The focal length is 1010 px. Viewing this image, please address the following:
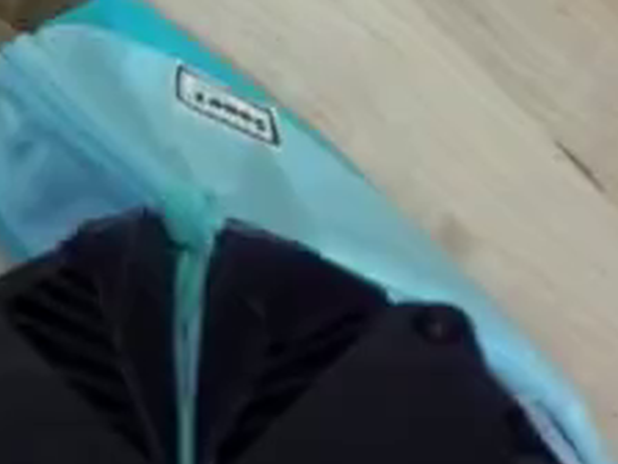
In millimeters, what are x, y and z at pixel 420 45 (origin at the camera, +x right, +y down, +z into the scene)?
(37, -63, 342)

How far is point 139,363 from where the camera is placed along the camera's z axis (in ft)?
0.52

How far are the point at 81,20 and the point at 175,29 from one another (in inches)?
1.29

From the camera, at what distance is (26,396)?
0.472 ft

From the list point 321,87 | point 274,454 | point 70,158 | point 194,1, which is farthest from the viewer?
point 321,87

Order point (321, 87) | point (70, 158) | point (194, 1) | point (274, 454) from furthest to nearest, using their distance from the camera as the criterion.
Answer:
point (321, 87) → point (194, 1) → point (70, 158) → point (274, 454)

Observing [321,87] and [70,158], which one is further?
[321,87]

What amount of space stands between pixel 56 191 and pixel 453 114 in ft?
0.58

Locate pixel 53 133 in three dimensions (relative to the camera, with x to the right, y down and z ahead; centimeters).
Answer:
(-5.4, -2.1, 21.0)

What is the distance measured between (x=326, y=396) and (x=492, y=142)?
0.754 ft

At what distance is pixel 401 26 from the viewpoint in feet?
1.11

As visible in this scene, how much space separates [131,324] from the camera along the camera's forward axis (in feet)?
0.54

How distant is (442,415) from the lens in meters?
0.15

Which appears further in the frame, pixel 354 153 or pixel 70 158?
pixel 354 153

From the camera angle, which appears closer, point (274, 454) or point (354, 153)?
point (274, 454)

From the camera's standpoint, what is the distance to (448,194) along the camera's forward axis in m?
0.36

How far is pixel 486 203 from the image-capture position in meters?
0.37

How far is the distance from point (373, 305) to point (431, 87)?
0.19 meters

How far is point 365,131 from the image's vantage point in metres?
0.34

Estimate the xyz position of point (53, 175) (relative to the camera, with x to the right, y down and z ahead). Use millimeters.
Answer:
(-55, -12, 212)

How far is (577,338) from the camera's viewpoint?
40.0cm

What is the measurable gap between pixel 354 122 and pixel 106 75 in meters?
0.14
